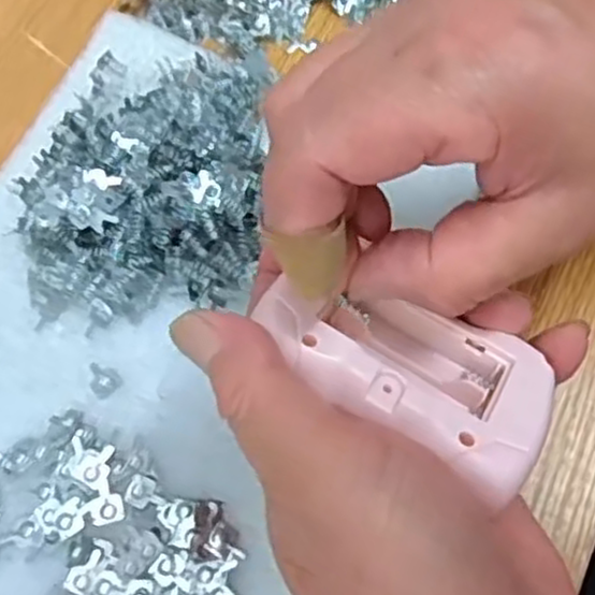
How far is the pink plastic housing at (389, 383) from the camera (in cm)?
21.8
